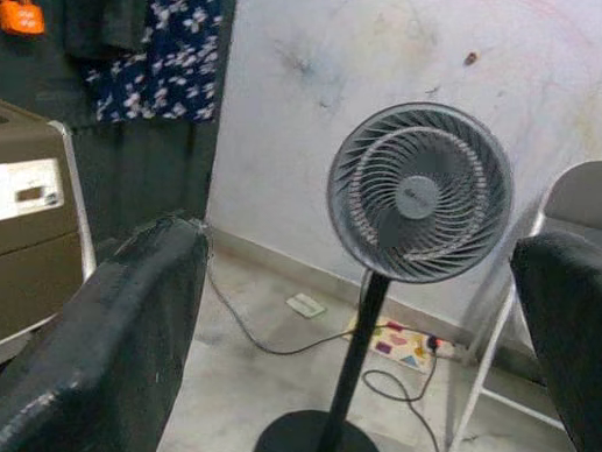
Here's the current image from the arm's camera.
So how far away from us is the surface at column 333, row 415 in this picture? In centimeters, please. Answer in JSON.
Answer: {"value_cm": 90.8}
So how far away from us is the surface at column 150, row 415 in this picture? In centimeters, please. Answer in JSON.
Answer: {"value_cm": 7.1}
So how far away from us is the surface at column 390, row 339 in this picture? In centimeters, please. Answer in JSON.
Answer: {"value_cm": 143.2}
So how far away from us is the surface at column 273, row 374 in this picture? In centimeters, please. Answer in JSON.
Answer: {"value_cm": 120.3}
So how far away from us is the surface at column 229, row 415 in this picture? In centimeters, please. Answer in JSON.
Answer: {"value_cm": 105.9}
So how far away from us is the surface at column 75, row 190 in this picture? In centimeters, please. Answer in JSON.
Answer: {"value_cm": 50.5}
